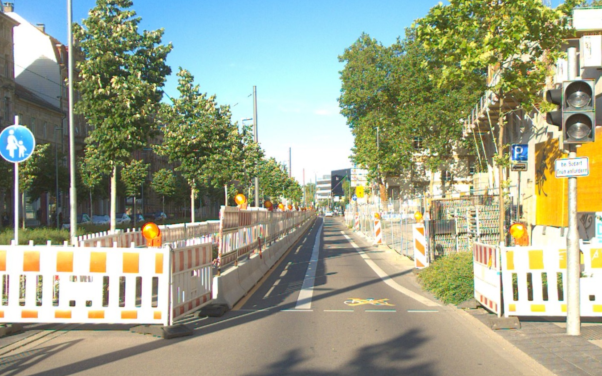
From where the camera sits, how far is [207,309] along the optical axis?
10.9m

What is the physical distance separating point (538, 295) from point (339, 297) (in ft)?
12.0

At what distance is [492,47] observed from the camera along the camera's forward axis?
43.3 feet

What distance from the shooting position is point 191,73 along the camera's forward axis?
1053 inches

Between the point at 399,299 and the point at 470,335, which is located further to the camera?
the point at 399,299

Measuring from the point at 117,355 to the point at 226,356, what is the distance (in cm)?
117

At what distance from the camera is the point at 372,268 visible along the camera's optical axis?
807 inches

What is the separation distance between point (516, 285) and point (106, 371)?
23.4 feet

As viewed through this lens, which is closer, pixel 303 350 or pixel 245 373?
pixel 245 373

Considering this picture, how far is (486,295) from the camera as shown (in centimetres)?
1091

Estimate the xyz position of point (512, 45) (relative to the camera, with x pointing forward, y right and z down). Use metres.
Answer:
(13.32, 3.96, -2.55)

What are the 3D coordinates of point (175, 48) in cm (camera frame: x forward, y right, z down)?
(1686, -287, -305)

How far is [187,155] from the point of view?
25.8m

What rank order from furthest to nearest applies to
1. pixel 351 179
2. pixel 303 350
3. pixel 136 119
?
1. pixel 351 179
2. pixel 136 119
3. pixel 303 350

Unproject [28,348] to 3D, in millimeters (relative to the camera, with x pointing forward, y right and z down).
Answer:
(8471, -3131, 1768)

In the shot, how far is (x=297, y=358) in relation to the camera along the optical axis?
7.67 m

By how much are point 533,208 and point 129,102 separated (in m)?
10.2

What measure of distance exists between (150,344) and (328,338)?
216 cm

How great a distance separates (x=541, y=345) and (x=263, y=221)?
39.5ft

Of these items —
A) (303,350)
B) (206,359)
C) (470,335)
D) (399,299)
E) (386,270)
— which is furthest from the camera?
(386,270)

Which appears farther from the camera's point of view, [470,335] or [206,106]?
[206,106]

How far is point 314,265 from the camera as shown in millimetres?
21384

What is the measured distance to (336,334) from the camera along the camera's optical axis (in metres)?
9.09
